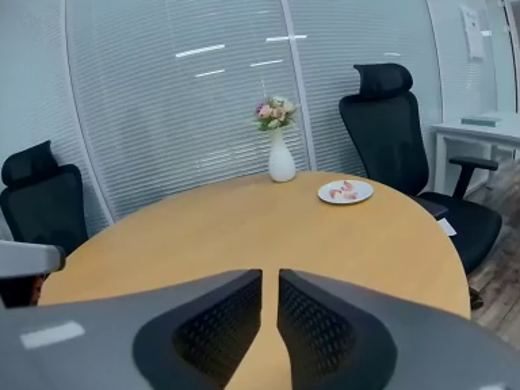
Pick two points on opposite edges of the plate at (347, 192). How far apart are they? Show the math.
True size ≈ 15.8 cm
Opposite edges: (317, 192), (373, 192)
Size in pixels = 373 - 317 = 56 px
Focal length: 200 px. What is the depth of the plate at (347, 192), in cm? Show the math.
Distance = focal length * true size / size in pixels = 200 * 15.8 / 56 = 56.4 cm
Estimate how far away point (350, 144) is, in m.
1.096
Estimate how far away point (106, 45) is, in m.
0.735
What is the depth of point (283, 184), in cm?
75.4
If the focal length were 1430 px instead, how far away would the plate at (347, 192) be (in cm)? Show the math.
Distance = focal length * true size / size in pixels = 1430 * 15.8 / 56 = 403.5 cm
